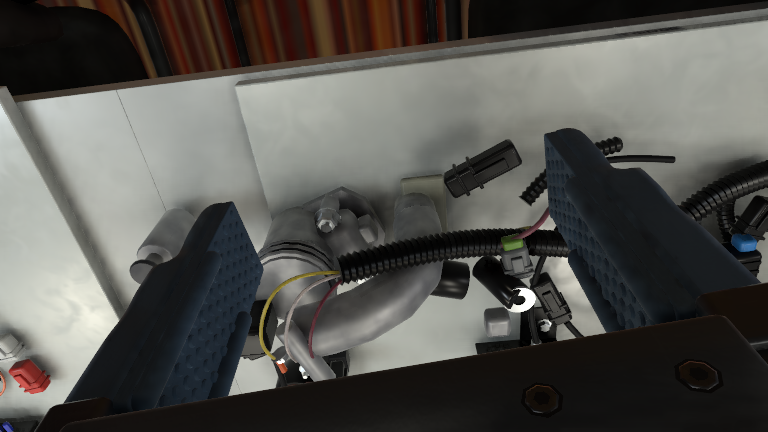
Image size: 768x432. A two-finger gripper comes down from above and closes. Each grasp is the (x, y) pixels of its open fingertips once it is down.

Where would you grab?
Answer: [[466, 125], [491, 187]]

